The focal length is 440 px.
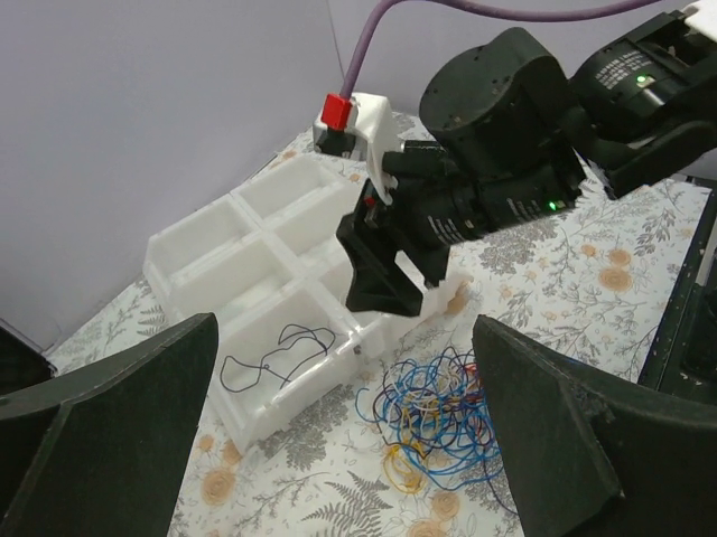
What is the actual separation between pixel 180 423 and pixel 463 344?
0.483 meters

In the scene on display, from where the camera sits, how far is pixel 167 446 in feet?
0.360

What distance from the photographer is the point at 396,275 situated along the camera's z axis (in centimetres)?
32.6

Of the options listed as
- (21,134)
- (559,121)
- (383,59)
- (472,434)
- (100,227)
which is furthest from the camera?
(383,59)

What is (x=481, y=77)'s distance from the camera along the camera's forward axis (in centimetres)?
22.8

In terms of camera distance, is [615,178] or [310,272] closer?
[615,178]

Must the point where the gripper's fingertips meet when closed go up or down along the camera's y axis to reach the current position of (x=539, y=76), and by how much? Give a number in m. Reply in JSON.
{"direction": "up", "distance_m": 0.116}

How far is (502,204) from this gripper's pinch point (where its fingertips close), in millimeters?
172

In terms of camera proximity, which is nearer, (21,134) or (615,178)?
(615,178)

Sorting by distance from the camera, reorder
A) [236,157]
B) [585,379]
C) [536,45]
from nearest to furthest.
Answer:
[585,379] < [536,45] < [236,157]

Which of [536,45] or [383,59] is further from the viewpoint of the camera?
[383,59]

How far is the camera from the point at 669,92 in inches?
8.93

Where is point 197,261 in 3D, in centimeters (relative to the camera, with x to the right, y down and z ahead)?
(-25.3, -1.9, 73.0)

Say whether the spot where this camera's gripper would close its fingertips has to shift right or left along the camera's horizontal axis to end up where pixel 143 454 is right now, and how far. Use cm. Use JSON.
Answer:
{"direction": "left", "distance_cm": 4.5}

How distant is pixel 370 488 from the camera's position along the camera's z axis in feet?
1.546

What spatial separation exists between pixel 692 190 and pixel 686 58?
52.4 centimetres

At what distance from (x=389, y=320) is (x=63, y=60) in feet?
1.725

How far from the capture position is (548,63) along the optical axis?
21.4 centimetres

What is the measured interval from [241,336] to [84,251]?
1.036ft

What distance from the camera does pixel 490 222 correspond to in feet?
0.963

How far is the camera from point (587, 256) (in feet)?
2.003

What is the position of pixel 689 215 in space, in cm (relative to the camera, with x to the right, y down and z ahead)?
(48.9, -8.2, 62.4)

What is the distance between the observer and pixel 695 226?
61.2cm

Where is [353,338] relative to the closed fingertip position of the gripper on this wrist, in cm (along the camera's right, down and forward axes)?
(0.6, 5.7, 35.1)

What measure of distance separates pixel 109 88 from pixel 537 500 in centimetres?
70.4

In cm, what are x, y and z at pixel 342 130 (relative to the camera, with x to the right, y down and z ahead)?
(-0.5, -9.1, 28.2)

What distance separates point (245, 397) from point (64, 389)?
50.3 centimetres
